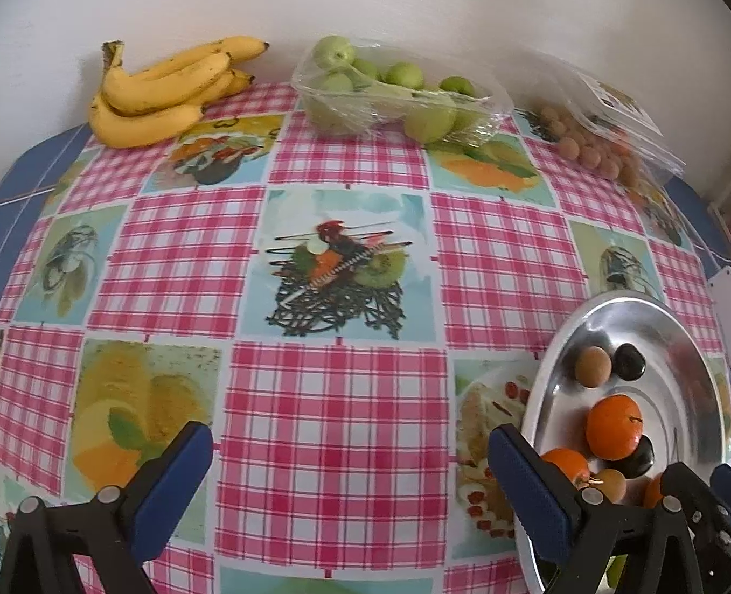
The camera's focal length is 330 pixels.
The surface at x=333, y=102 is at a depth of 8.9 inches.
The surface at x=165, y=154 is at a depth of 10.5 inches.
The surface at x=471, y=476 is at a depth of 6.1 inches.
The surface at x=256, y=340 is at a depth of 7.3 inches.
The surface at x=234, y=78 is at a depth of 11.5 inches.
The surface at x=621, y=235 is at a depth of 9.8 inches.
